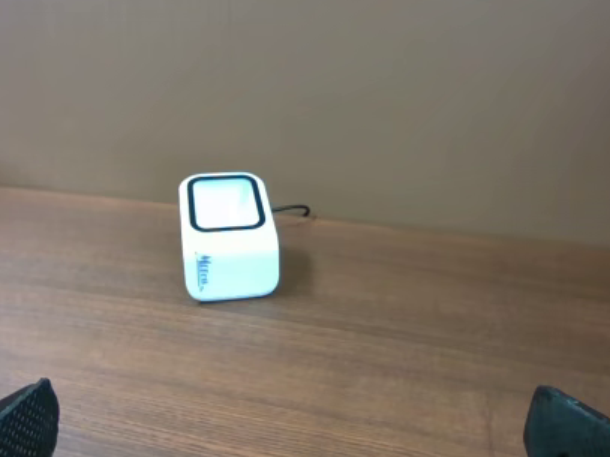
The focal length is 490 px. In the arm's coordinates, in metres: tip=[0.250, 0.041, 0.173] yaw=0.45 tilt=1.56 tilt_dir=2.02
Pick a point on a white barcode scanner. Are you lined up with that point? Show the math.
White barcode scanner: at (228, 231)
Spot straight below the gripper: below the picture
Offset right in the picture ≈ -0.057 m
Offset up in the picture ≈ 0.349 m
Picture right, in the arm's axes = (cos(yaw), sin(yaw)) = (cos(0.45), sin(0.45)) = (0.900, 0.435)
Picture up, in the arm's axes = (-sin(yaw), cos(yaw)) = (-0.435, 0.900)
Move = offset right * picture right + offset up * picture up = -0.057 * (0.900, 0.435) + 0.349 * (-0.435, 0.900) = (-0.203, 0.289) m
New position = tip + move = (0.250, 0.041) + (-0.203, 0.289) = (0.047, 0.330) m
Length of the move = sqrt((-0.203)^2 + 0.289^2) = 0.353 m
Lined up (within 0.02 m)? 0.353 >= 0.02, so no
